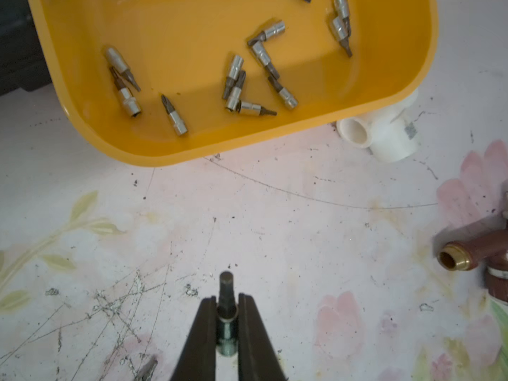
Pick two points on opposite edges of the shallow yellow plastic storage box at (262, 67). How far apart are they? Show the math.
Physical size ≈ 23.3 cm
Edges: (48, 67), (429, 67)
Size in the image = 429 - 48 = 381 px
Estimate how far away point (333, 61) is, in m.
0.217
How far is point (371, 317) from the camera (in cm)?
24.3
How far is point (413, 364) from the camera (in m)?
0.255
